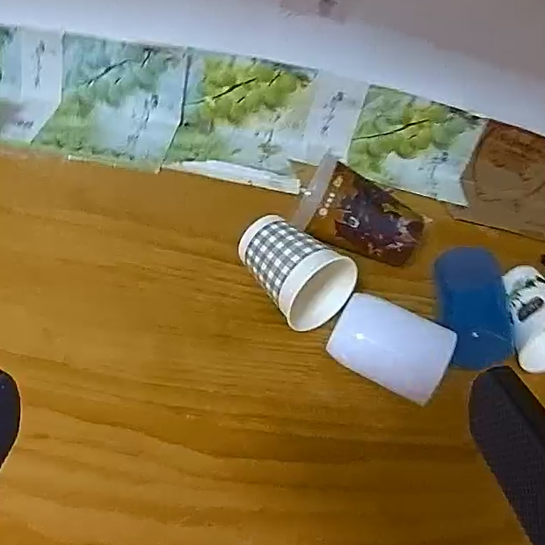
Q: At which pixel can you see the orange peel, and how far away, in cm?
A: no orange peel in view
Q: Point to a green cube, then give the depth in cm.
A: no green cube visible
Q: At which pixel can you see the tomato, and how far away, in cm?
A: not in frame
Q: What depth would a depth sensor at the camera report for the blue cup?
A: 42.4 cm
Q: What gripper opening do I need for the white cup located at 390,346?
A: 5.9 cm
